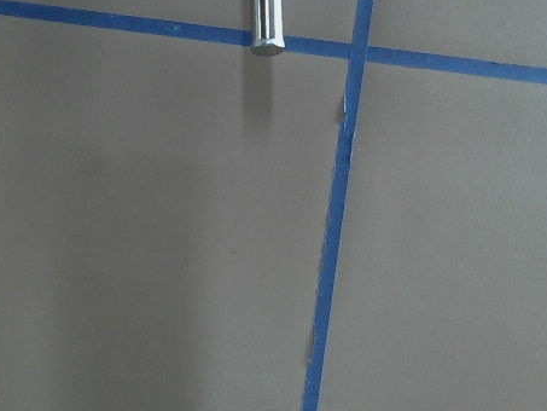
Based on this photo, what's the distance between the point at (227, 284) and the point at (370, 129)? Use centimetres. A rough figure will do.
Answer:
14 cm
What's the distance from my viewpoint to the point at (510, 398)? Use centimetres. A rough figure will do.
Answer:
38 cm
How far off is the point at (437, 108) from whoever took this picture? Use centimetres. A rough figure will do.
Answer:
36 cm
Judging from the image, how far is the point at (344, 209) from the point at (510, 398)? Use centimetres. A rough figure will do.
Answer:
16 cm
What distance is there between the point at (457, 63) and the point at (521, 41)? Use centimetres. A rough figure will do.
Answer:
4 cm
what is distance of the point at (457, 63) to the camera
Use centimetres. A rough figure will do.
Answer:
36 cm
